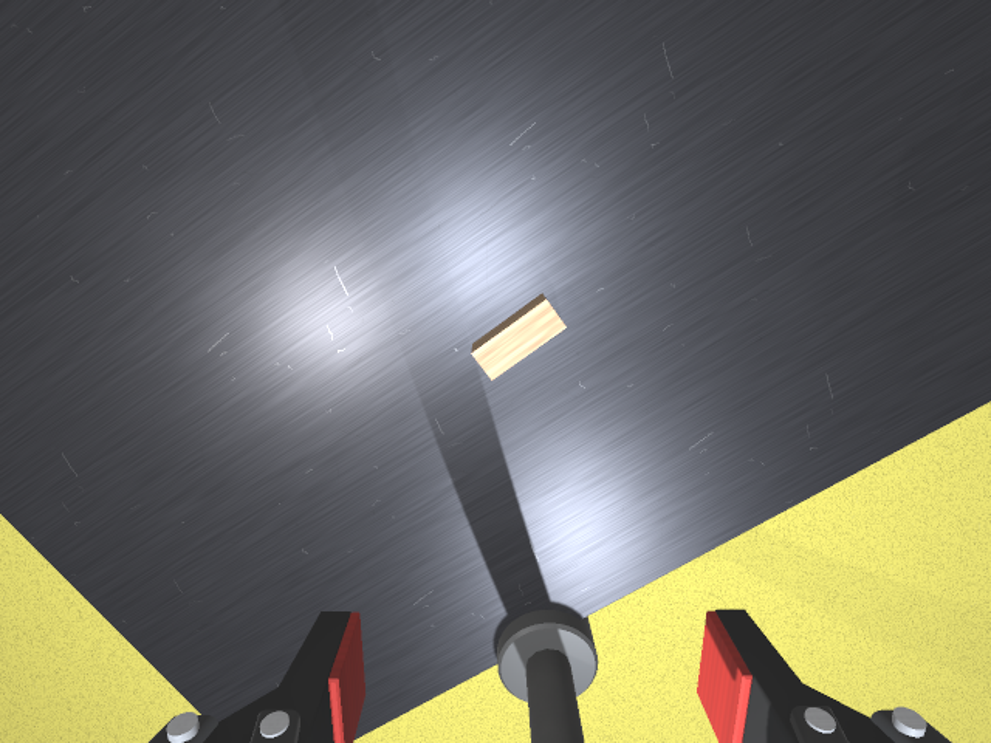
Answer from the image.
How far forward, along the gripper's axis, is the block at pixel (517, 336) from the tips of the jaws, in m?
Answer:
~0.289 m
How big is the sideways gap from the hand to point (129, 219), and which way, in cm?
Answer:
27.1 cm left
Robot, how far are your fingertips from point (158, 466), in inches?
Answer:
~17.3 in
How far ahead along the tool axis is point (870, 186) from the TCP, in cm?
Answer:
~32.0 cm
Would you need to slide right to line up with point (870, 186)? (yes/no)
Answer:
yes
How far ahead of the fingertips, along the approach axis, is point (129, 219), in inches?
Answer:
~12.6 in
